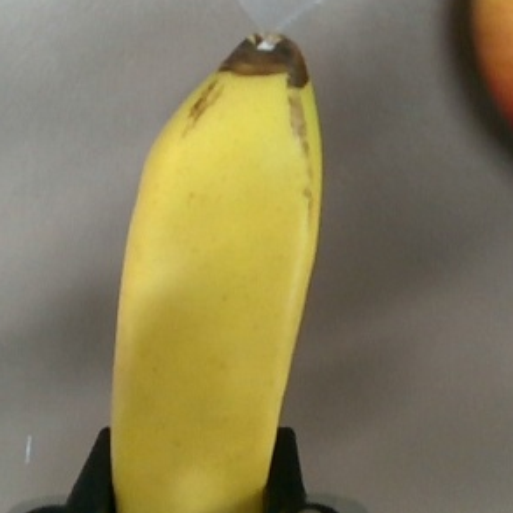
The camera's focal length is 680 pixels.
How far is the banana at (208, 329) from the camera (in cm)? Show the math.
Actual span ~ 3.3 cm
Edge pixels: (118, 314), (294, 344)
Span in pixels = sqrt((294 - 118)**2 + (344 - 314)**2) = 179 px
Depth = focal length * actual span / span in pixels = 680 * 3.3 / 179 = 12.5 cm
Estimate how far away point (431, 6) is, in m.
0.177
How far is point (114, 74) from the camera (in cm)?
17.8
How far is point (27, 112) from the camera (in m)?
0.179
